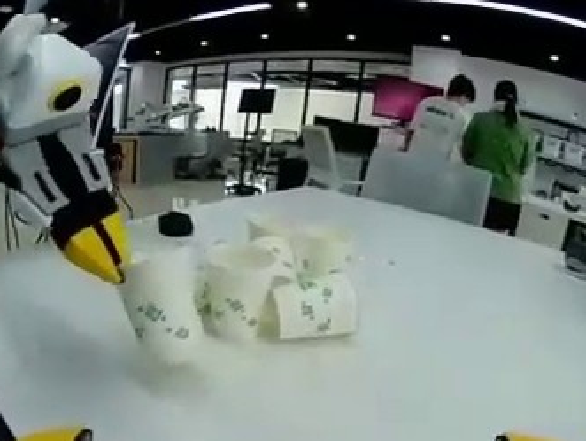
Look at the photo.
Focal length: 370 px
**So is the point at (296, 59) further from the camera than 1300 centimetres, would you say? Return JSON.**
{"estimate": false}

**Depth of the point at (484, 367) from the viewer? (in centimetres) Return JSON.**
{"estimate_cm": 34.9}

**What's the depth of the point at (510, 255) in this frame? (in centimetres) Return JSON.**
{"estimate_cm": 82.5}

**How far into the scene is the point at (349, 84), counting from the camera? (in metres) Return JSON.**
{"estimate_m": 5.279}

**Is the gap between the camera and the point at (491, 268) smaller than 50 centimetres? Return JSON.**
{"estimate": false}

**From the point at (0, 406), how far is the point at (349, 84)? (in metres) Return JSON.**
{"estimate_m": 5.633}

